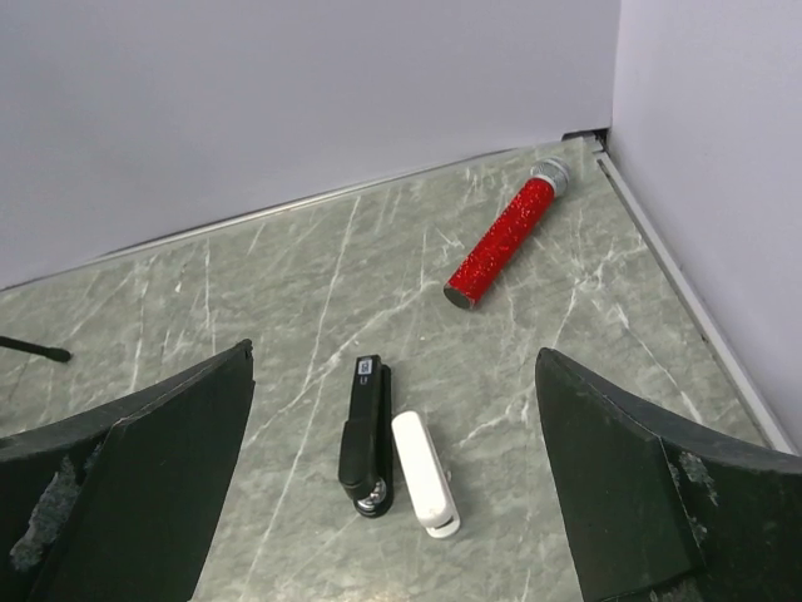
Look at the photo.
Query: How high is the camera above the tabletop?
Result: 17.5in
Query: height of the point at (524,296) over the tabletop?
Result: 0.0in
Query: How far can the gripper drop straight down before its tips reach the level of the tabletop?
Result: 12.7in
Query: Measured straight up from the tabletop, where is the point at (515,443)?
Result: 0.0in
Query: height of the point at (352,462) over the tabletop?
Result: 2.3in
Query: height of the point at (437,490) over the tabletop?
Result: 1.9in
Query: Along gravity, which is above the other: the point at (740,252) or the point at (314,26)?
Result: the point at (314,26)
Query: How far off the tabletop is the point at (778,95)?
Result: 7.7in
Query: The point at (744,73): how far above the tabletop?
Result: 7.6in
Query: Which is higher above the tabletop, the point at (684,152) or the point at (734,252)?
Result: the point at (684,152)
